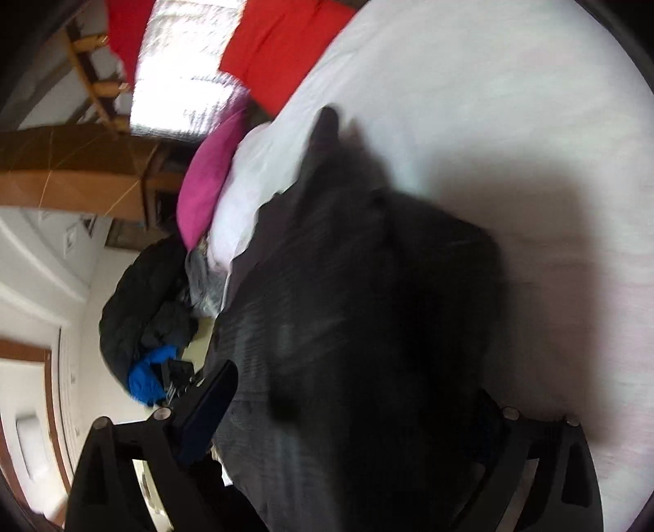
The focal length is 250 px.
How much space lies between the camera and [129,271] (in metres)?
0.860

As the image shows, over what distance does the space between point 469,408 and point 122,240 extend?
5618mm

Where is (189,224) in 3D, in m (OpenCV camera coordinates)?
(-0.473, -0.214, 0.724)

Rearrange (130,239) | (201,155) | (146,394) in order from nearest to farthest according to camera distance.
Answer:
(201,155) < (146,394) < (130,239)

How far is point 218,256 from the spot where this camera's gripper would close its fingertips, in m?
0.825

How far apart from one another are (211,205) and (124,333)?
63.5cm

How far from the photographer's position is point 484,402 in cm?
7.6

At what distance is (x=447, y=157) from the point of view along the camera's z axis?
0.382 feet

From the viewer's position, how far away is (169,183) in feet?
2.831

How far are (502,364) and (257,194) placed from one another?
1.968 ft

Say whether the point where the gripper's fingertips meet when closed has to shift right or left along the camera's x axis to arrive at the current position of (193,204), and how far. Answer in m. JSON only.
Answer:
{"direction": "left", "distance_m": 0.415}

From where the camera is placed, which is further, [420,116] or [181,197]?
[181,197]

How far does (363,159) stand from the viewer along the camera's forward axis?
186 millimetres

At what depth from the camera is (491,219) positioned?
0.093m

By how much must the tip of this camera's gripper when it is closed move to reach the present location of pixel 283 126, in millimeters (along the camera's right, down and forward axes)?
(-101, -373, 312)

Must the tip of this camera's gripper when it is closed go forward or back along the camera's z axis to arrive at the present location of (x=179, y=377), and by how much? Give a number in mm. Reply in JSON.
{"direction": "forward", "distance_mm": 312}

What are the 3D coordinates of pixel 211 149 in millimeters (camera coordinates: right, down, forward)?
(-356, -413, 604)

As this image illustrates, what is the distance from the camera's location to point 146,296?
0.790 metres

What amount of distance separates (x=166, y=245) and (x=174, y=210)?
23.8 centimetres

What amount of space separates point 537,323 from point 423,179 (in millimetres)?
101

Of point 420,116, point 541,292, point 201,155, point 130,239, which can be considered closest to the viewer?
point 541,292

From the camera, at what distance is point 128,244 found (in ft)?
12.313

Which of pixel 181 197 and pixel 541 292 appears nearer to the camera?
pixel 541 292

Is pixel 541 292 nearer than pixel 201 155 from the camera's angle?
Yes

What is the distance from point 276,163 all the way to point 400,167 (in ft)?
1.164

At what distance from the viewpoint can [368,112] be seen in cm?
18.7

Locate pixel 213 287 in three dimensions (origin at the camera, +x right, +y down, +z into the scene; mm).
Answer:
(-442, -2, 872)
